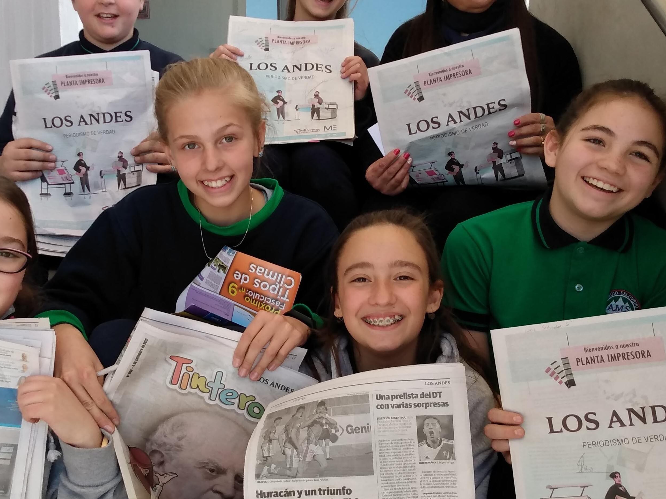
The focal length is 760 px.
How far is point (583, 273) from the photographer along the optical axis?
1.44 m

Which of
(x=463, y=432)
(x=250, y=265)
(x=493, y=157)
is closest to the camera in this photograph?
(x=463, y=432)

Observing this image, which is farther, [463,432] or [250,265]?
[250,265]

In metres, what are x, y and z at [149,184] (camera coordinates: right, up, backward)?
(-0.47, 0.16, -1.90)

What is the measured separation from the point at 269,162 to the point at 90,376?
97 centimetres

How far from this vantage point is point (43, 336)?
45.1 inches

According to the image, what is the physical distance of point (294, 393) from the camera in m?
1.12

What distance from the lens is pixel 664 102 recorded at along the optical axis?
56.8 inches

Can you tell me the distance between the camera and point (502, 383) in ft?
3.52

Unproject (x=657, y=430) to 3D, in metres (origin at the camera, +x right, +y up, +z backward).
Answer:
(0.44, -0.25, -1.06)

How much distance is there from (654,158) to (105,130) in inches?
49.4

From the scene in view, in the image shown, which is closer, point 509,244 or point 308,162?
point 509,244

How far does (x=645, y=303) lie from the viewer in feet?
4.69

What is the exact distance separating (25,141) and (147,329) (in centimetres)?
90

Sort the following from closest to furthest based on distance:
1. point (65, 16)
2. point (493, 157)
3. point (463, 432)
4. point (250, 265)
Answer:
1. point (463, 432)
2. point (250, 265)
3. point (493, 157)
4. point (65, 16)

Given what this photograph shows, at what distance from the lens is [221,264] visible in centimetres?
145

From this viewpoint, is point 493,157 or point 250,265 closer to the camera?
point 250,265

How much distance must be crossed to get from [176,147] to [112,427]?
24.2 inches

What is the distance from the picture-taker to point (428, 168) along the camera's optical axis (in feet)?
6.08

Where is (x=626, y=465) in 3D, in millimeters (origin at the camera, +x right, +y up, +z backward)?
(397, -294, -1057)

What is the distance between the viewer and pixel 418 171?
1.87 meters

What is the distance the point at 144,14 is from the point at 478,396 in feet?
6.95

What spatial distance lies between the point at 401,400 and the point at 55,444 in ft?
1.82
